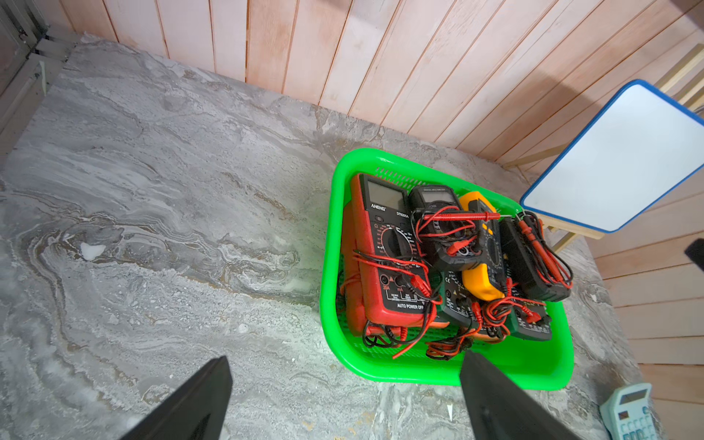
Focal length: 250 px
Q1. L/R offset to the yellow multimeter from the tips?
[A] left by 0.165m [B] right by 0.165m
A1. [B]

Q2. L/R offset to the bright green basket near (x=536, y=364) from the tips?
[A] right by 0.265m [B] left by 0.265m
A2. [A]

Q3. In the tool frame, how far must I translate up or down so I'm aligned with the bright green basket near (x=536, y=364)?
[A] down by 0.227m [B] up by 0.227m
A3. [A]

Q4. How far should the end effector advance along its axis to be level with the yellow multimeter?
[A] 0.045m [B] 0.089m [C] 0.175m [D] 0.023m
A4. [C]

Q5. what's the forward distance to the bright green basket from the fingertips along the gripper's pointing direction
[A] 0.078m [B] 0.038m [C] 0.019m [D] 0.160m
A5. [D]

